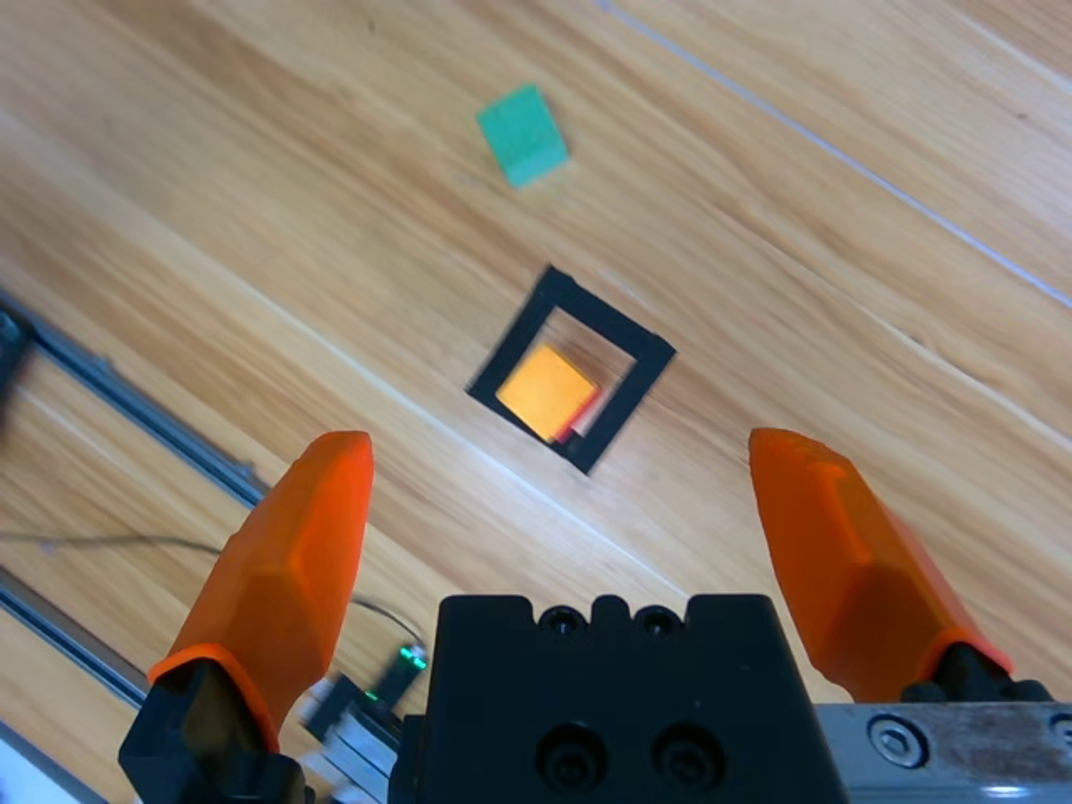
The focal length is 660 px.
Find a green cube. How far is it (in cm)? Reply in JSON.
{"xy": [520, 126], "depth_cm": 38.7}
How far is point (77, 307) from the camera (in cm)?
48.3
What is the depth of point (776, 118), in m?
0.403
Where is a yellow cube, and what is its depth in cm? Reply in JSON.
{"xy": [548, 394], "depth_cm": 36.2}
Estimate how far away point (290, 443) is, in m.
0.470
